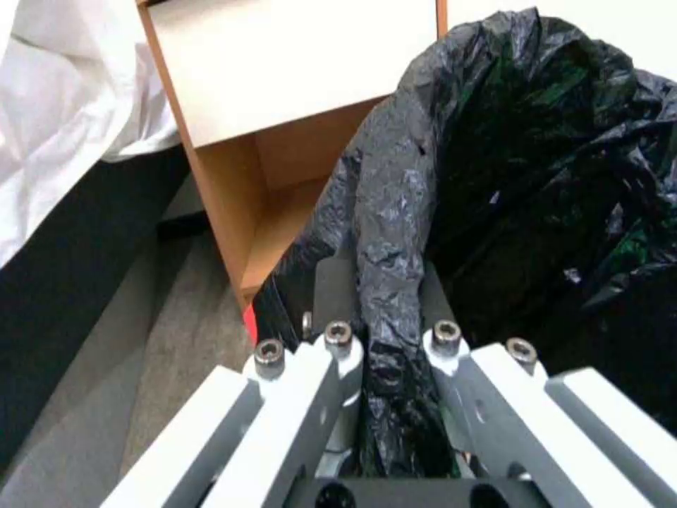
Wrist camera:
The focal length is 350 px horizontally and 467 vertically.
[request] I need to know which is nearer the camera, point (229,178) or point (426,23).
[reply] Of point (229,178) and point (426,23), the camera is closer to point (426,23).
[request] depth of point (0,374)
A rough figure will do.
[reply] The camera is separated from point (0,374) by 29 cm.
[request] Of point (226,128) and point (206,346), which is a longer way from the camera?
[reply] In terms of distance to the camera, between point (226,128) and point (206,346) the larger belongs to point (206,346).
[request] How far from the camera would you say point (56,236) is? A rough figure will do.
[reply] Point (56,236) lies at roughly 35 cm from the camera.
